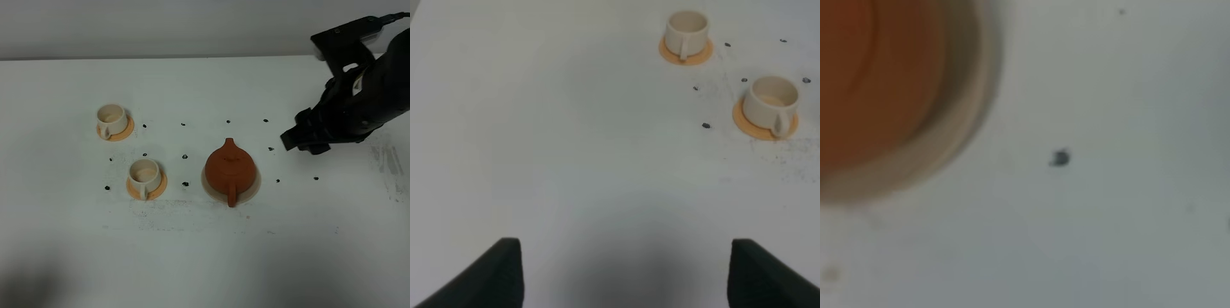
In this image, the depth of the surface at (949, 90) is roughly 30.6 cm.
In this image, the depth of the surface at (884, 194) is roughly 31.1 cm.
In this image, the depth of the surface at (1184, 55) is roughly 31.0 cm.
In this image, the depth of the surface at (966, 103) is roughly 31.0 cm.
In this image, the depth of the surface at (1036, 232) is roughly 30.9 cm.
